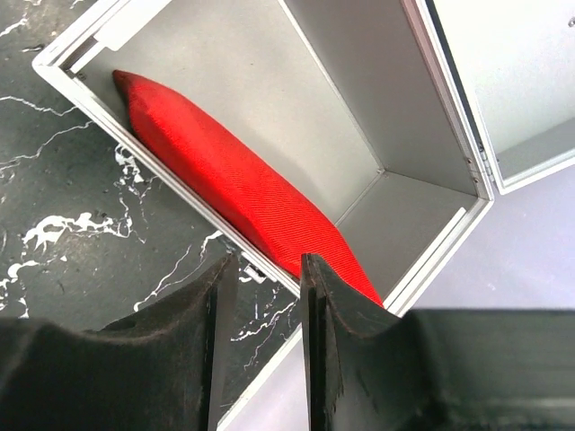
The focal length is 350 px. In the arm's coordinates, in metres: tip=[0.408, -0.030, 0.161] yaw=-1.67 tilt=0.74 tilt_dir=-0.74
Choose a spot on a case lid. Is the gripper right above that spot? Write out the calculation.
Case lid: pixel (508, 48)
Where the gripper would land: (180, 188)
Error right in the image: about 0.202 m
Error up in the image: about 0.101 m
Image right, in the arm's axes = (cos(yaw), sin(yaw)) = (cos(-1.67), sin(-1.67)) = (-0.099, -0.995)
Image up, in the arm's axes = (-sin(yaw), cos(yaw)) = (0.995, -0.099)
Move = error right * image right + error up * image up = 0.202 * (-0.099, -0.995) + 0.101 * (0.995, -0.099) = (0.080, -0.211) m
New position = tip + move = (0.408, -0.030) + (0.080, -0.211) = (0.488, -0.241) m
Length of the move = sqrt(0.080^2 + (-0.211)^2) = 0.226 m
Lined up (within 0.02 m)? 0.226 >= 0.02, so no
